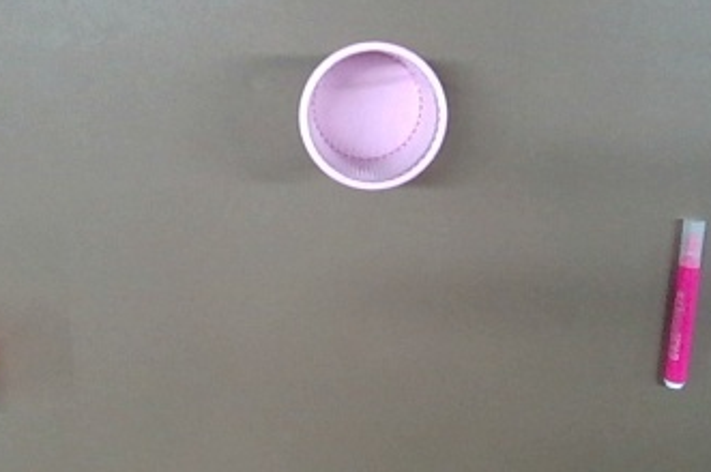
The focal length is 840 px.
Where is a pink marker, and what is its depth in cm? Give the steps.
Pixel: (692, 230)
Edges: (675, 387), (694, 219)
Apparent span = √((694 − 675)² + (387 − 219)²) = 169 px
Physical span ≈ 12.9 cm
Distance from the camera = focal length × physical span ÷ apparent span = 840 × 12.9 ÷ 169 = 64.1 cm
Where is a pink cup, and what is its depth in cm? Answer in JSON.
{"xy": [372, 104], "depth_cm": 59.1}
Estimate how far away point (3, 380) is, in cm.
65.1
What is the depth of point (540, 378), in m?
0.64
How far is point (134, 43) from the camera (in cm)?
59.1
